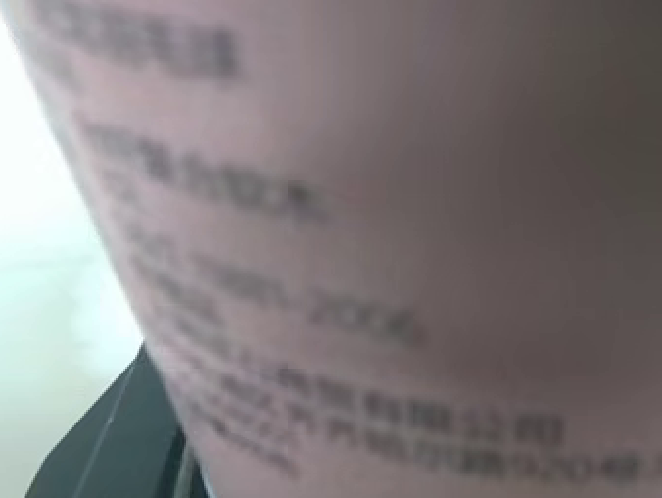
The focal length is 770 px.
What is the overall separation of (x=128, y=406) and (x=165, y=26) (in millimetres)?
41

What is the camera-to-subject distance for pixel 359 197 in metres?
0.042

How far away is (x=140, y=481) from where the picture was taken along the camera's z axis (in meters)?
0.064

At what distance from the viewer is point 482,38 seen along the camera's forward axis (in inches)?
1.43

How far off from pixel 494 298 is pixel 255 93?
1.8 centimetres

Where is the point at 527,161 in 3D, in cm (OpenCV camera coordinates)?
(1.0, -0.5, 3.9)

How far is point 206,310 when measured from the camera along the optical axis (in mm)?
53

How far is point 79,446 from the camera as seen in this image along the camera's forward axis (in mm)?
68

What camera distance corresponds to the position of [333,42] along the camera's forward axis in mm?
38

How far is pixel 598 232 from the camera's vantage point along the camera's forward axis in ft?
0.132

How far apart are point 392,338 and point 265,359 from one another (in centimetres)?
1.0

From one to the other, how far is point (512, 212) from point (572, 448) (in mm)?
18

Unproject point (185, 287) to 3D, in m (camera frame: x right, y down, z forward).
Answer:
(-0.010, 0.003, 0.053)

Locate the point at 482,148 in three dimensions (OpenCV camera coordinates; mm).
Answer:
(8, -5, 39)

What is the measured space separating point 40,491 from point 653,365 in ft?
0.162

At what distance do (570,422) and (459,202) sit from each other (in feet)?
0.055

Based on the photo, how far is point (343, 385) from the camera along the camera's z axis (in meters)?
0.051

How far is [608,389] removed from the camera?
45mm
